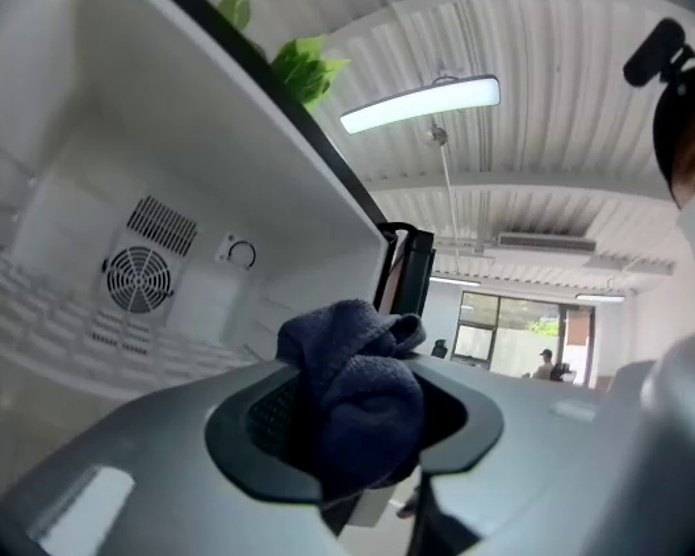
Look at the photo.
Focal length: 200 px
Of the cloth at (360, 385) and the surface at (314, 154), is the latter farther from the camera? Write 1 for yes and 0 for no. 1
